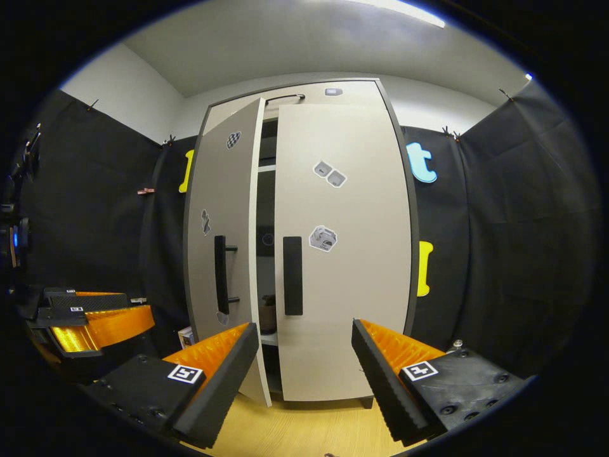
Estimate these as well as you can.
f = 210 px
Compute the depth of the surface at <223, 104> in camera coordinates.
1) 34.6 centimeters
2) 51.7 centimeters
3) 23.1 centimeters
2)

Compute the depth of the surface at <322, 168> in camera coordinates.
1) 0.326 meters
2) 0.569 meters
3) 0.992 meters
1)

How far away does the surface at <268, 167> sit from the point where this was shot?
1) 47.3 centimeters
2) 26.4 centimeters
1)

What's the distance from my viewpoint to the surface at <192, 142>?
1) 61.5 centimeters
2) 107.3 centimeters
2)

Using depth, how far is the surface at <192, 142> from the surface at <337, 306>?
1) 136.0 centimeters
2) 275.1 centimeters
1)

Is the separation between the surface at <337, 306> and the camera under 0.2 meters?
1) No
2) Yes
1)

